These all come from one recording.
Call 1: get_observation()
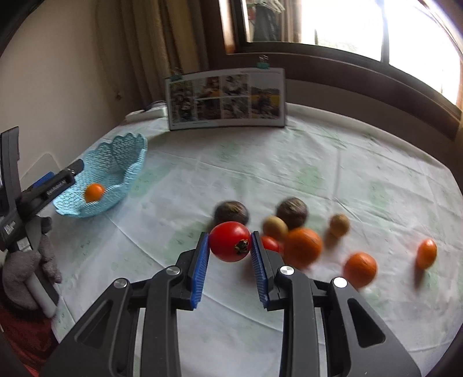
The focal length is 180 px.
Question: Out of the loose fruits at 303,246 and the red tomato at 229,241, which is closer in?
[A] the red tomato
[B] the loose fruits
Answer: [A] the red tomato

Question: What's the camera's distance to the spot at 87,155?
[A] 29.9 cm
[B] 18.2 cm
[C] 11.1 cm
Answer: [A] 29.9 cm

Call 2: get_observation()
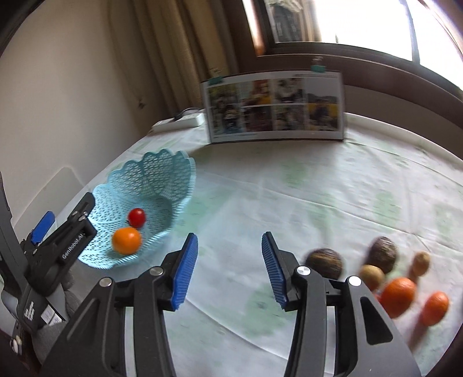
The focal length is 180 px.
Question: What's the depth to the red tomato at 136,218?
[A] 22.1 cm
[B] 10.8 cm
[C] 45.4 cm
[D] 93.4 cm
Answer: [A] 22.1 cm

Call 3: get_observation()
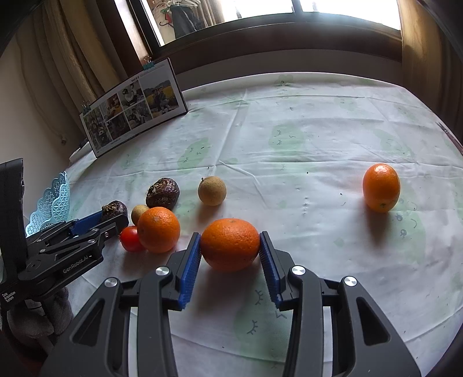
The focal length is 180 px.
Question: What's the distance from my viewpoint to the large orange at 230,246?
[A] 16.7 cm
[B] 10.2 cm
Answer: [B] 10.2 cm

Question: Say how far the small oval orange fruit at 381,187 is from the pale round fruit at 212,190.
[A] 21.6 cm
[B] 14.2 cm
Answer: [B] 14.2 cm

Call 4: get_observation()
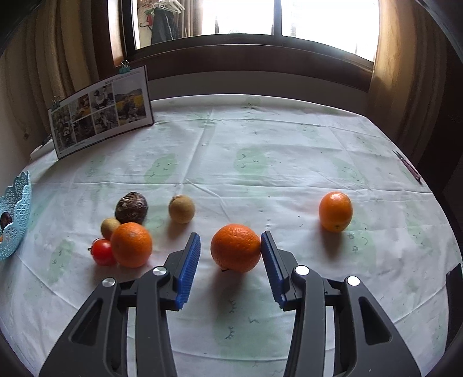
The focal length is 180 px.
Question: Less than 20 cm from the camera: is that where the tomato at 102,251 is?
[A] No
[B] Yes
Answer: [B] Yes

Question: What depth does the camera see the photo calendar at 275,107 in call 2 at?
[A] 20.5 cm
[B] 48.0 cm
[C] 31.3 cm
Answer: [C] 31.3 cm

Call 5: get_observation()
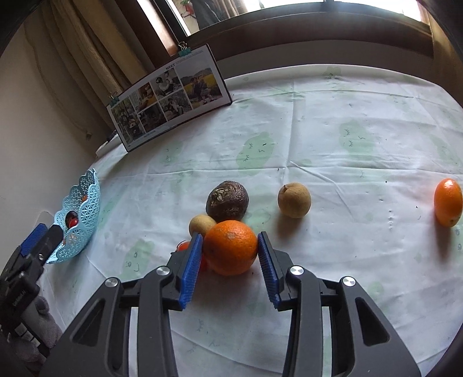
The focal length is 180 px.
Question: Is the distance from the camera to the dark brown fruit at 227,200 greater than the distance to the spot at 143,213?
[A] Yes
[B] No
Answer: [B] No

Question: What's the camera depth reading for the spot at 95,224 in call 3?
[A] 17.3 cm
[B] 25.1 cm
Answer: [A] 17.3 cm

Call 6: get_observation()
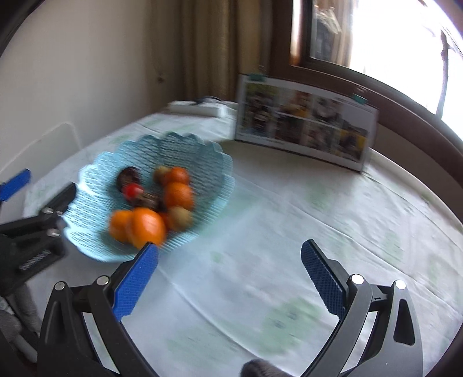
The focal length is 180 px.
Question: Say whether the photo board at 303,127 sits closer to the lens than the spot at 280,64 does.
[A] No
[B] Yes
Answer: [B] Yes

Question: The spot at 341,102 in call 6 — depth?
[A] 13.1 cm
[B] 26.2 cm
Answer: [B] 26.2 cm

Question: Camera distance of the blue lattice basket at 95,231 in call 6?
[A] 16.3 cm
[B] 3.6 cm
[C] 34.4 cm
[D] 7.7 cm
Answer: [A] 16.3 cm

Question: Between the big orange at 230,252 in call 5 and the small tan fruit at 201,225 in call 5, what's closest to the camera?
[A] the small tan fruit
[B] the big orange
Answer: [B] the big orange

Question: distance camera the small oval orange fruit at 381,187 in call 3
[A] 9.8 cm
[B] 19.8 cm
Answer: [A] 9.8 cm

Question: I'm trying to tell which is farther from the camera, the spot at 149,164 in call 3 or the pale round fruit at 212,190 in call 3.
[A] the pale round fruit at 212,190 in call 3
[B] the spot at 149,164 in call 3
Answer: [B] the spot at 149,164 in call 3

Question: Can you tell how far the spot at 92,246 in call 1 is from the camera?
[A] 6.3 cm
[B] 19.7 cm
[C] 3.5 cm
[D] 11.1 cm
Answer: [B] 19.7 cm

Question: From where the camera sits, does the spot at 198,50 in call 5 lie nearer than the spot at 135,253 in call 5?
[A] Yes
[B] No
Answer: [B] No

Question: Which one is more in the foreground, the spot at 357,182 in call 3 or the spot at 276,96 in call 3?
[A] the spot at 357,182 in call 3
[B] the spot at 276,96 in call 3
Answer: [A] the spot at 357,182 in call 3

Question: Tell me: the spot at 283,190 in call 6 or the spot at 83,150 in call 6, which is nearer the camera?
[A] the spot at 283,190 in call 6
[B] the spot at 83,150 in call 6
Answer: [A] the spot at 283,190 in call 6

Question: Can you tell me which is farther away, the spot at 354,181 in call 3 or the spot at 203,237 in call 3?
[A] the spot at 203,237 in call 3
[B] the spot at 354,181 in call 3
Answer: [B] the spot at 354,181 in call 3

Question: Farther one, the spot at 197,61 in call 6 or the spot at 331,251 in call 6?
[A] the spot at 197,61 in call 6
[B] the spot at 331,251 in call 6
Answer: [A] the spot at 197,61 in call 6

